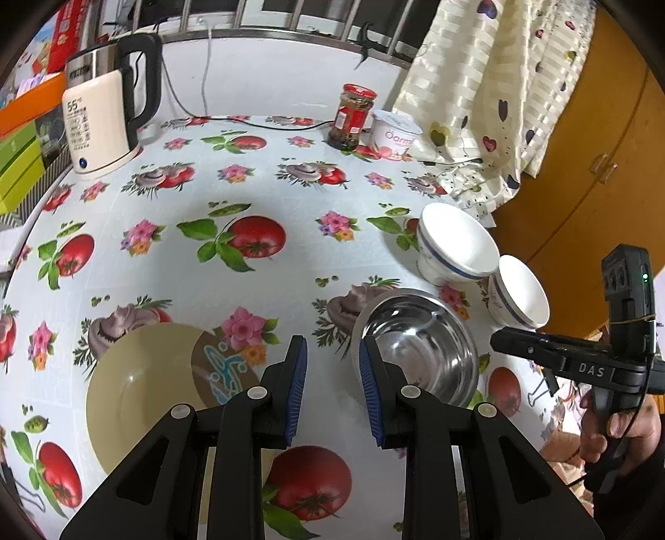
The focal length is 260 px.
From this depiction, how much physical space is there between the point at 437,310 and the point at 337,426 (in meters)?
0.144

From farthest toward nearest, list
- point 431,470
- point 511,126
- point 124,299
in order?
point 511,126, point 124,299, point 431,470

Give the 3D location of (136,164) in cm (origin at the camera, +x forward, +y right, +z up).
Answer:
(30.7, -32.9, 19.5)

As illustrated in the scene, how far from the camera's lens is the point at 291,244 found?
0.285 meters

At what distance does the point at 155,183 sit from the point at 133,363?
0.274 meters

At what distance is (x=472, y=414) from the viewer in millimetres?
64

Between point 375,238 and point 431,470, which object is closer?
point 431,470

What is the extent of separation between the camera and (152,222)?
25.0 cm

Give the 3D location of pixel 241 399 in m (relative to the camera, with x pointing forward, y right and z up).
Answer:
(0.074, -0.030, -0.040)

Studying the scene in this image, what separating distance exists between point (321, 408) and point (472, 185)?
0.688 metres

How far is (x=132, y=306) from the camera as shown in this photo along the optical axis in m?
0.190

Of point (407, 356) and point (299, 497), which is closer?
point (299, 497)

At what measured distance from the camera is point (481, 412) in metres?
0.061

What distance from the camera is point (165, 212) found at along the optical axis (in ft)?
0.865

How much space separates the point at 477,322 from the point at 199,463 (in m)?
0.327

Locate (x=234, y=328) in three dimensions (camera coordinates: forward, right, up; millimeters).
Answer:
(211, -85, -44)

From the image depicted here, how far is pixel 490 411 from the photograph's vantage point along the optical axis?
0.199 feet

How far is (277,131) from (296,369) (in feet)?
1.686

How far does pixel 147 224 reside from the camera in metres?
0.246

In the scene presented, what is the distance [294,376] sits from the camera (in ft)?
0.298

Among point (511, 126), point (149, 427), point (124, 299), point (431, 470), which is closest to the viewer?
point (431, 470)

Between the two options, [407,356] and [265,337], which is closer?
[265,337]

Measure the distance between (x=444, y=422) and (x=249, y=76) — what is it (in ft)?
2.425
